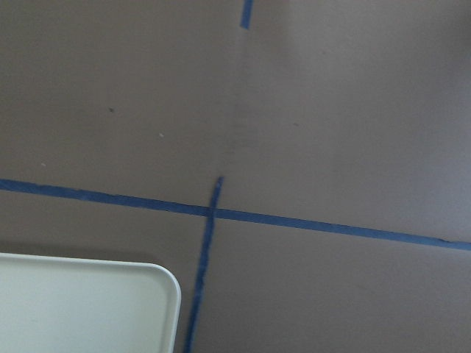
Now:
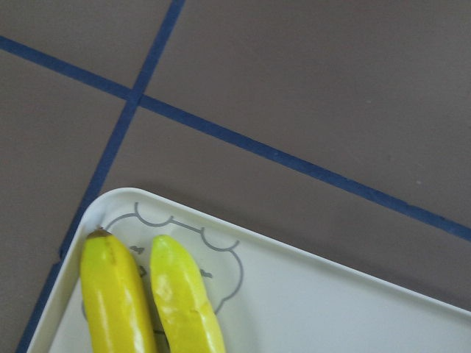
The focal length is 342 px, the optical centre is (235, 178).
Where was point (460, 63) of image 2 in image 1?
[57, 58]
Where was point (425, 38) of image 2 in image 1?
[20, 42]
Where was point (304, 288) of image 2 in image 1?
out of view
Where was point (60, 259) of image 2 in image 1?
out of view
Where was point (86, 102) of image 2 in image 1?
out of view
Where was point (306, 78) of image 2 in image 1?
out of view
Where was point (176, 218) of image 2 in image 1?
out of view
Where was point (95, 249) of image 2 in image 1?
out of view
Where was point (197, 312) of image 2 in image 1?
out of view
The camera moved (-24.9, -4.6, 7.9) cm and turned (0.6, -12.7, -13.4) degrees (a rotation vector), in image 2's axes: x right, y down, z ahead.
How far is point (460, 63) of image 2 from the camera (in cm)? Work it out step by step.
Same point in image 1: (57, 58)
Lens distortion: small
Corrected for the turn = (57, 58) rotated by (-0.6, 12.7, 13.4) degrees = (173, 44)
Parallax in x = 173 − 460 = -287 px
Pixels from centre = 173 − 235 = -62 px
Depth = (focal length × move right − pixels from centre × move ahead) ÷ parallax = (342 × (-24.9) − (-62) × 7.9) ÷ (-287) = (-8515.8 − (-489.8)) ÷ (-287) = -8026 ÷ (-287) = 28.0 cm
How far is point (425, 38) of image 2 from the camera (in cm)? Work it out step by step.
Same point in image 1: (20, 42)
Lens distortion: small
Corrected for the turn = (20, 42) rotated by (-0.6, 12.7, 13.4) degrees = (146, 25)
Parallax in x = 146 − 425 = -279 px
Pixels from centre = 146 − 235 = -89 px
Depth = (focal length × move right − pixels from centre × move ahead) ÷ parallax = (342 × (-24.9) − (-89) × 7.9) ÷ (-279) = (-8515.8 − (-703.1)) ÷ (-279) = -7812.7 ÷ (-279) = 28.0 cm
